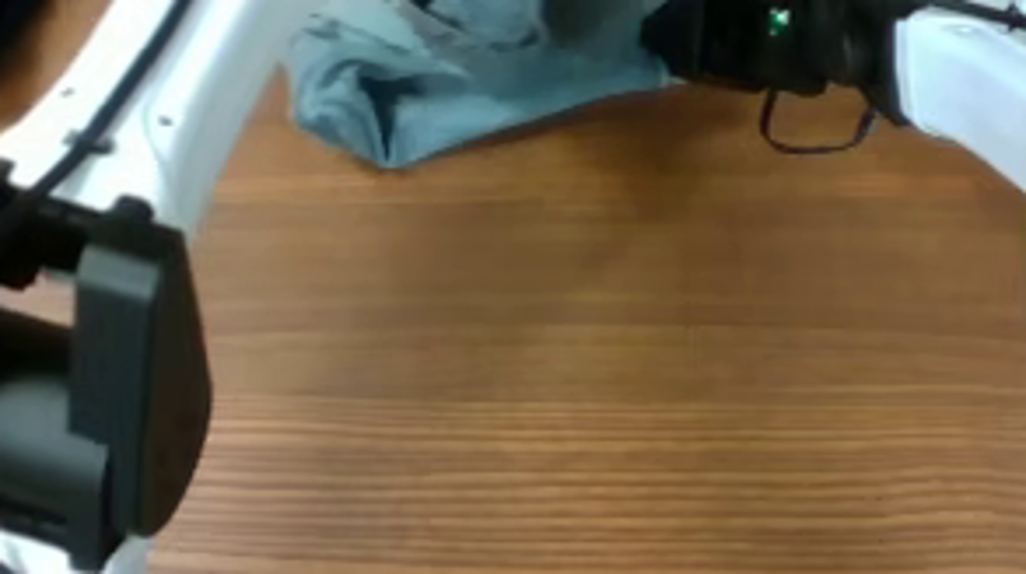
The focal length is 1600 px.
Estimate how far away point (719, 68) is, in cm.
87.8
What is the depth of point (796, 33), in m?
0.848
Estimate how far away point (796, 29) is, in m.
0.845
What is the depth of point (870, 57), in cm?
74.5
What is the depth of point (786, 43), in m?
0.853
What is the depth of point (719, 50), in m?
0.877
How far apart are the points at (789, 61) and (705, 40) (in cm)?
4.7
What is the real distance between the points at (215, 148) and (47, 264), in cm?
7.3
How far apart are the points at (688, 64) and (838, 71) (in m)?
0.122
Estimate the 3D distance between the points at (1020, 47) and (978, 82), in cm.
2.4
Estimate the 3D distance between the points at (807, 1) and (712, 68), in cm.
6.2
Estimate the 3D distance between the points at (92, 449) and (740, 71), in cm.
48.1
